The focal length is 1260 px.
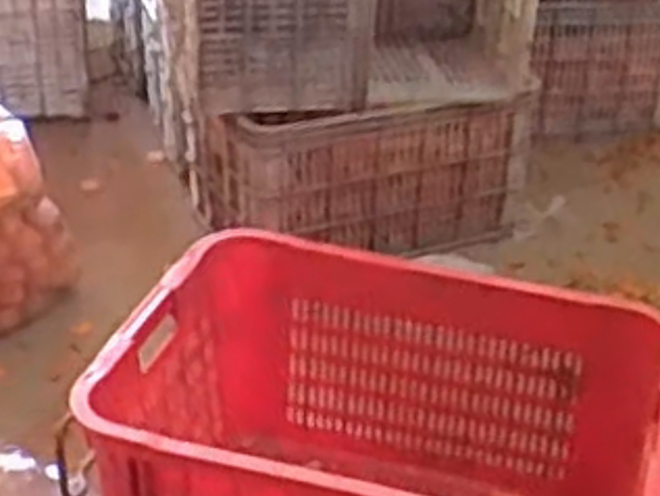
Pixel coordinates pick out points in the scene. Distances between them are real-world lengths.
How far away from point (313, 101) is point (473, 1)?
550 mm

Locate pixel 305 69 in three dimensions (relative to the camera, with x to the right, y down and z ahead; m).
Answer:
(-0.039, -0.284, 2.020)

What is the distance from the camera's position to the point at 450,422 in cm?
166.2

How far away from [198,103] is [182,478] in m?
0.861

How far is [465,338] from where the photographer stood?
5.319ft

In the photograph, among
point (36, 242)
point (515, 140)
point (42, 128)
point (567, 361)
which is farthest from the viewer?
point (42, 128)

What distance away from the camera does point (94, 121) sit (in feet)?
8.804

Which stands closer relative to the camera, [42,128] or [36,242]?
[36,242]

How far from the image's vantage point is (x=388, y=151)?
84.29 inches

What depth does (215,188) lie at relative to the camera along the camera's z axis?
7.204ft

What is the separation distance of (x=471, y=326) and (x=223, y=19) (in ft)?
2.134

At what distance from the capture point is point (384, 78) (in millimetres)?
2132

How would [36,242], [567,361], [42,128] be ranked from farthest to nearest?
[42,128], [36,242], [567,361]

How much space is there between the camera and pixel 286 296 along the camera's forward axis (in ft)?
5.395

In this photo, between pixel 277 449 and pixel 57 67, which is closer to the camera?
pixel 277 449

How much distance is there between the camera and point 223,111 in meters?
2.013

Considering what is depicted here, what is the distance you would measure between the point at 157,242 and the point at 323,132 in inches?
16.76

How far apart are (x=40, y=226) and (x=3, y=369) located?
0.820ft

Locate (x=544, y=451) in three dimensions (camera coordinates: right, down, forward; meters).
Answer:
(0.281, 0.266, 1.633)

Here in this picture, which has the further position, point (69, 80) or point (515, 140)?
point (69, 80)

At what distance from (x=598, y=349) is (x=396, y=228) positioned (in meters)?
0.760

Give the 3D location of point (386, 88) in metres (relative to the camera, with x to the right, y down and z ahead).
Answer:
(0.095, -0.269, 2.123)

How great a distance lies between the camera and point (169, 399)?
61.79 inches
